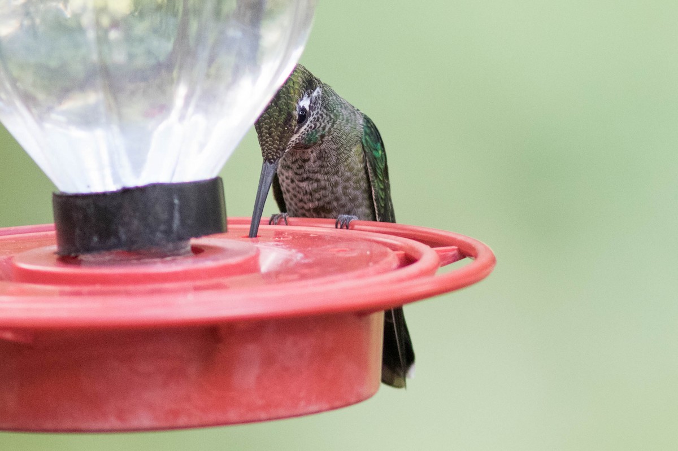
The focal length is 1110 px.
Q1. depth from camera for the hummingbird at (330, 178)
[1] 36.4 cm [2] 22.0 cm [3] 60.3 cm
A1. 1

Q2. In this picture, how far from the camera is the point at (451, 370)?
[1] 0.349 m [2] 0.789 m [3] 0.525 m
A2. 1

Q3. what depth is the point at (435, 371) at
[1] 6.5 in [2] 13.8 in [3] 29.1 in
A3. 2

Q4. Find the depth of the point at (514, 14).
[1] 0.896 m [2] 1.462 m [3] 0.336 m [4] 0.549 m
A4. 3

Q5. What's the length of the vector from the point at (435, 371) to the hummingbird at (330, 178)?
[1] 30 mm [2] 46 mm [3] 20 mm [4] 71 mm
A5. 4

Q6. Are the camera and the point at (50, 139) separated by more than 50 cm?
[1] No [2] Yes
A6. 1

